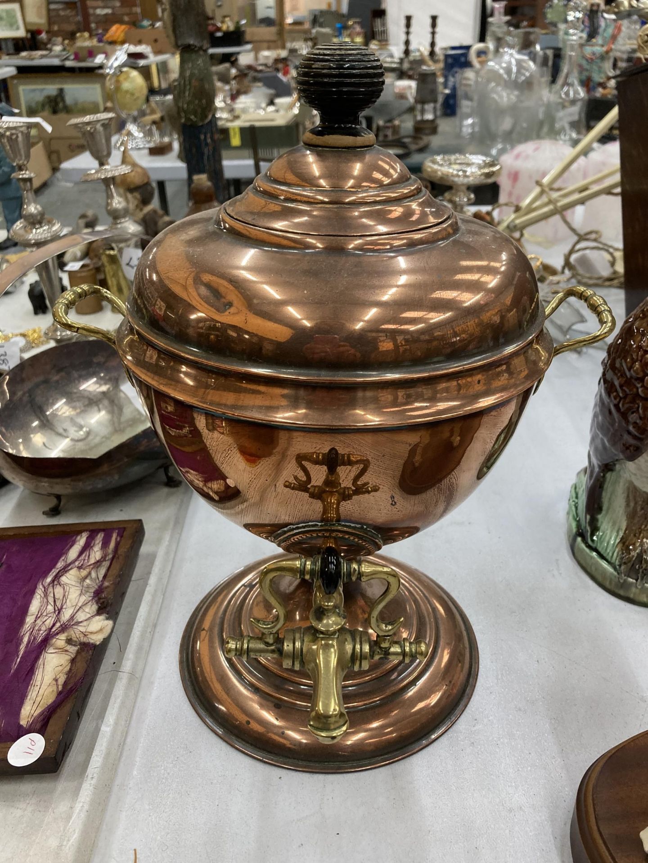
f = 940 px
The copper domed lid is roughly 22.2 centimetres across.
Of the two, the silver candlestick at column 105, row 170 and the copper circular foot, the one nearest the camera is the copper circular foot.
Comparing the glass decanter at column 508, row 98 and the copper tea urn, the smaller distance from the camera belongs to the copper tea urn.
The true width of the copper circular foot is 20.3 centimetres.
